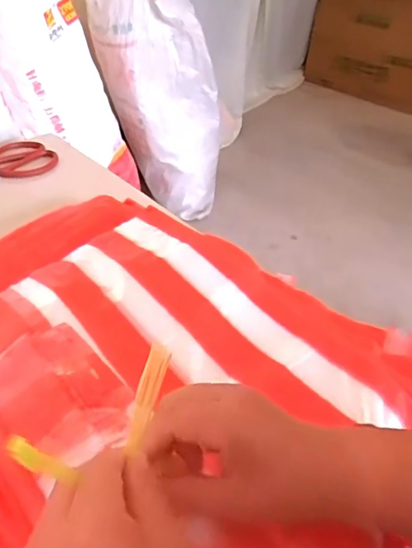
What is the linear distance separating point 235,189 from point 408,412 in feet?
3.836

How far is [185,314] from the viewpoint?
52.9cm

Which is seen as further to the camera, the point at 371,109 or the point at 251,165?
the point at 371,109

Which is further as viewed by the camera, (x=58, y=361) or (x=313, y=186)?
(x=313, y=186)

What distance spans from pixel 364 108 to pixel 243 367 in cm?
204.3

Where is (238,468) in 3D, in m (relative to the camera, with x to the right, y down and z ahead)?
(0.017, 0.112, 0.333)

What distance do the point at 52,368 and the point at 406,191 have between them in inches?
61.27

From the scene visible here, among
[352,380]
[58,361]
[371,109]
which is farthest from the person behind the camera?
[371,109]

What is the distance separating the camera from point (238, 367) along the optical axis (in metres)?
0.506

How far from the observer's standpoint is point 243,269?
60.4cm

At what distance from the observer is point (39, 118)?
1047 millimetres

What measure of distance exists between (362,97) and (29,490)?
2.316m

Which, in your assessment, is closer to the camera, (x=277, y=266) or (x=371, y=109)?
(x=277, y=266)

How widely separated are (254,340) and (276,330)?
26 millimetres

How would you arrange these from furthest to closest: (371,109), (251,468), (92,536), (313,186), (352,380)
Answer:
1. (371,109)
2. (313,186)
3. (352,380)
4. (251,468)
5. (92,536)

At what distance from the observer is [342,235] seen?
148.1cm

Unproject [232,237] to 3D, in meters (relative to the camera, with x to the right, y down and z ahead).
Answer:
(0.068, -0.109, 1.440)

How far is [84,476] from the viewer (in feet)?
0.946

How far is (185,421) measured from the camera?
1.086 feet

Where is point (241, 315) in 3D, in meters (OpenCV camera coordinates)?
(0.034, 0.037, 0.542)

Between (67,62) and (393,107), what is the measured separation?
5.585ft

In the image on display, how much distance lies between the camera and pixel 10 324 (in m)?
0.466

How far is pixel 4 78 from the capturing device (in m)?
0.966
